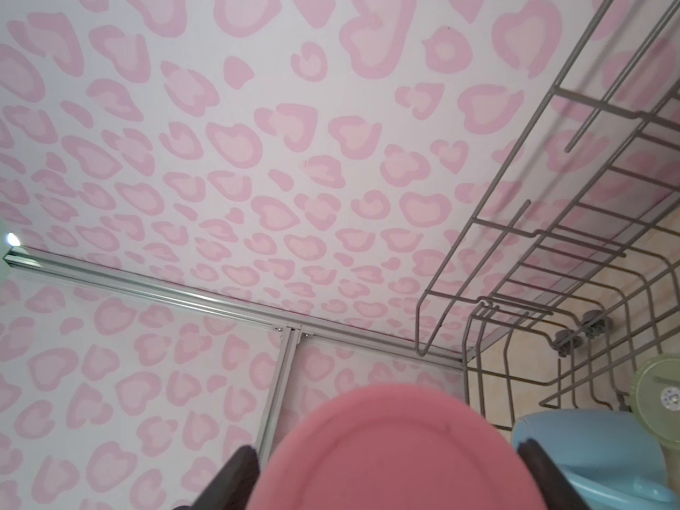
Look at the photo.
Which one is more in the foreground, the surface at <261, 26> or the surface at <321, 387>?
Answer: The surface at <261, 26>
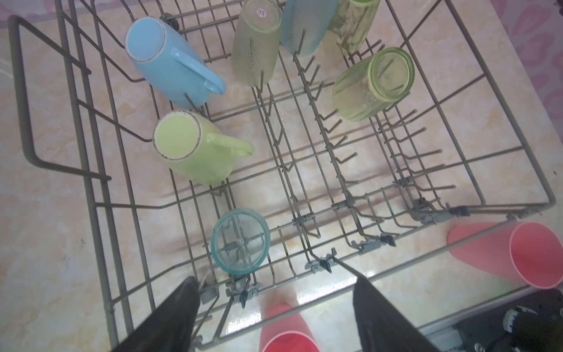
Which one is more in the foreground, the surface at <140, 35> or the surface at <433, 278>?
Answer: The surface at <140, 35>
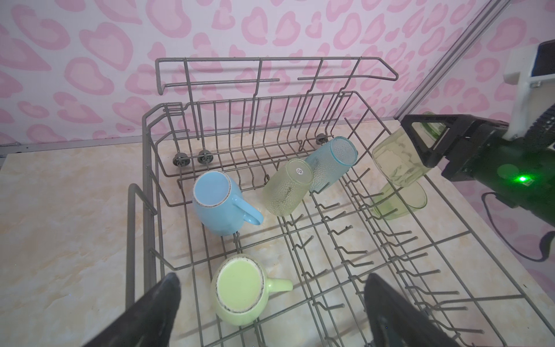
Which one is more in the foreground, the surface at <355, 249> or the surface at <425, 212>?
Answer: The surface at <355, 249>
